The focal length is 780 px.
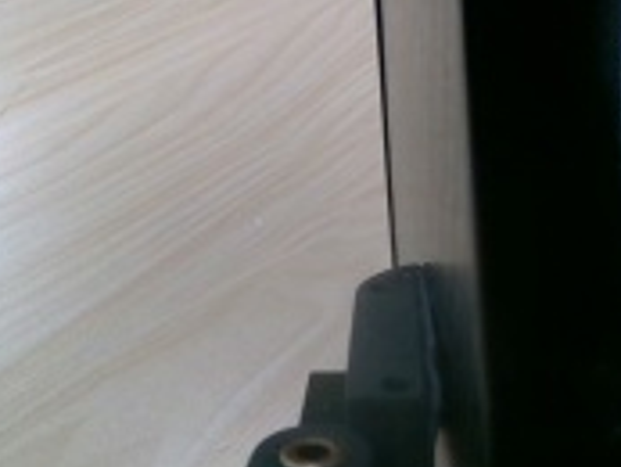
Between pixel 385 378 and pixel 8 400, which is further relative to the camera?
pixel 8 400

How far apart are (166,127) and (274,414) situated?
15.8 cm

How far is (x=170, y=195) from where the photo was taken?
0.317m

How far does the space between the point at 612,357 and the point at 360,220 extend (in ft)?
0.855

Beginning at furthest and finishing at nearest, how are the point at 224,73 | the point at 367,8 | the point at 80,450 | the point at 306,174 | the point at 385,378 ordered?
the point at 367,8 → the point at 224,73 → the point at 306,174 → the point at 80,450 → the point at 385,378

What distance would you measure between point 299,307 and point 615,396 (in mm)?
223

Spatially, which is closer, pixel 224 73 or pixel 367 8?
pixel 224 73

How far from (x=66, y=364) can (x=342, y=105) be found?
0.611 ft

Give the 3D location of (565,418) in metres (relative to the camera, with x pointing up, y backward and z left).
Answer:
(-0.014, -0.056, -0.019)

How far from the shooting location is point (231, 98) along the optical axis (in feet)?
1.221

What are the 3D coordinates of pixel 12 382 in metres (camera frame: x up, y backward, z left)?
(-0.046, -0.244, 0.090)

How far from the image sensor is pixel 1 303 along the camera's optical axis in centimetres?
26.8

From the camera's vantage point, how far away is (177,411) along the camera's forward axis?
0.240 m

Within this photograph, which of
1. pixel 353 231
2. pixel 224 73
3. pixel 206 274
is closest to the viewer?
pixel 206 274

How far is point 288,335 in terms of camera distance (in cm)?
26.6

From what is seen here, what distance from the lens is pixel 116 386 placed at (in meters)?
0.246

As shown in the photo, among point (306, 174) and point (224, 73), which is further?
point (224, 73)

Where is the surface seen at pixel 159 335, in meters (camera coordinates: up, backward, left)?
(-0.034, -0.263, 0.049)

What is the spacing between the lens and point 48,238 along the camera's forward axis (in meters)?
0.293

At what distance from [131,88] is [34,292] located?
0.133m

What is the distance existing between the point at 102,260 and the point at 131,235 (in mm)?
17

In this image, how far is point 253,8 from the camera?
17.46 inches

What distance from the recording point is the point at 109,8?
42.7 centimetres
